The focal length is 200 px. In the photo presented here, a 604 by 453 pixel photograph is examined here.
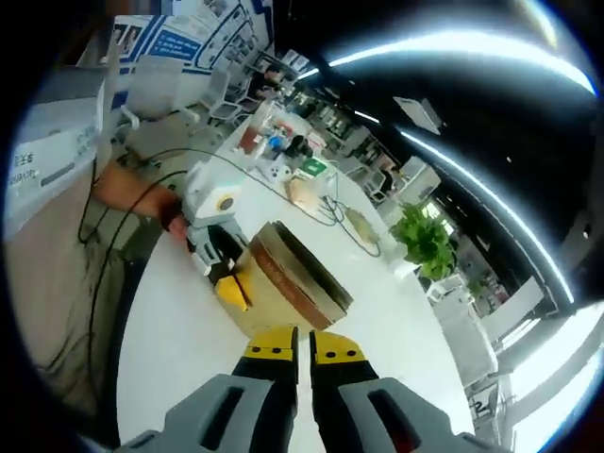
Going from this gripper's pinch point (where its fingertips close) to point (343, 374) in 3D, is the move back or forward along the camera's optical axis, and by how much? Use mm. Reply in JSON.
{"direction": "back", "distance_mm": 62}

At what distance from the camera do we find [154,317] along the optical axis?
18.3cm

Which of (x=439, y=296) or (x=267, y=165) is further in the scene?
(x=439, y=296)

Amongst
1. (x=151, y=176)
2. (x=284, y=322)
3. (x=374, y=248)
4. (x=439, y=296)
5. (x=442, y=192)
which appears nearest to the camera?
(x=284, y=322)

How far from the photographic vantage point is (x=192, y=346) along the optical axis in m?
0.19

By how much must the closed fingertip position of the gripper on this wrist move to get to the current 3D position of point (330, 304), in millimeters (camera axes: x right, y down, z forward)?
(7, 14, 56)

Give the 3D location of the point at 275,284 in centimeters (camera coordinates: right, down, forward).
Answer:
(-3.9, 5.5, 20.7)

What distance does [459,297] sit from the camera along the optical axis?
7.299 ft

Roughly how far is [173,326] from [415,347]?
68.9 centimetres

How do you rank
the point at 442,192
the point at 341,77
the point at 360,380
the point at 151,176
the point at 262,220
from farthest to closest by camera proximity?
the point at 442,192 > the point at 341,77 > the point at 151,176 > the point at 262,220 > the point at 360,380

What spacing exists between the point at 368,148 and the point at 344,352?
626.8 centimetres

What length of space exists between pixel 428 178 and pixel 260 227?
18.351 feet

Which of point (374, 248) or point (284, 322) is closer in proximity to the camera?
point (284, 322)

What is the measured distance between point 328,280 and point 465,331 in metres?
1.11

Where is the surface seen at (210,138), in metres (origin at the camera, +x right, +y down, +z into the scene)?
(-1.330, -1.253, 2.193)

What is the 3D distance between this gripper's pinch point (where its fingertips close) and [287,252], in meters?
0.08

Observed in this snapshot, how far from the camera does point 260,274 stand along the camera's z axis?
0.703 ft

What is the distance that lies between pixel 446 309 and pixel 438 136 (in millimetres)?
3425

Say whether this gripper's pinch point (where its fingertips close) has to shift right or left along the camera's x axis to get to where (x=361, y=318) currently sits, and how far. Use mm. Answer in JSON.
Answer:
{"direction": "right", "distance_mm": 119}

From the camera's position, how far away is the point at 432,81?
1978 millimetres

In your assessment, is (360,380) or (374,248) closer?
(360,380)

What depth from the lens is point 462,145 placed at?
107.68 inches

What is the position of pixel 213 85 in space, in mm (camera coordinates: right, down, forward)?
(-1275, -1926, 1846)

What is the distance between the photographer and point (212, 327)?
0.24 meters

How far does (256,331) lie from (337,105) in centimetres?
650.6

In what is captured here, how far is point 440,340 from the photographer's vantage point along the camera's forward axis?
701mm

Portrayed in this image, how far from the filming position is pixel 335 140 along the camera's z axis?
18.777 feet
